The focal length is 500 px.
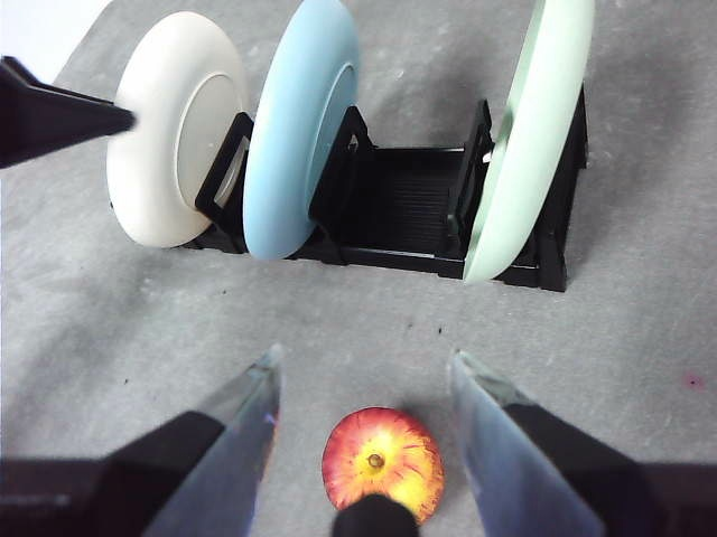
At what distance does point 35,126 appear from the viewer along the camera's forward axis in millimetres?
279

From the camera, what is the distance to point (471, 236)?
384 mm

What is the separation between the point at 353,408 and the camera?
375 millimetres

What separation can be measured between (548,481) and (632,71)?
43.7cm

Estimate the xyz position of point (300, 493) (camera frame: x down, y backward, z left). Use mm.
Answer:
(162, -362, 48)

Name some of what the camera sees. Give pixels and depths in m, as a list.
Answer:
- apple (381, 460): 0.294 m

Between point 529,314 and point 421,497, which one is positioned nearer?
point 421,497

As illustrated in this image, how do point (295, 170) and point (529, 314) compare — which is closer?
point (295, 170)

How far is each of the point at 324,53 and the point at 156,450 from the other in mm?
276

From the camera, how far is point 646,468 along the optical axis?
2.38 inches

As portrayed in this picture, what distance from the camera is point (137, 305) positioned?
51.8 cm

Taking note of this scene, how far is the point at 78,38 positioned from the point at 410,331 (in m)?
0.882

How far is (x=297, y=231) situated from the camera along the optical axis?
0.371 metres

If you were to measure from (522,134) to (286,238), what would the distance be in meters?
0.193

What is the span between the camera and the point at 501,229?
9.68 inches

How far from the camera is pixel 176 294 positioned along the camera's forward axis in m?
0.502

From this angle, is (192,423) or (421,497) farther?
(421,497)

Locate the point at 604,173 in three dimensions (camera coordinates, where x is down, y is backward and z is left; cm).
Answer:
(-7.0, -38.2, -17.8)
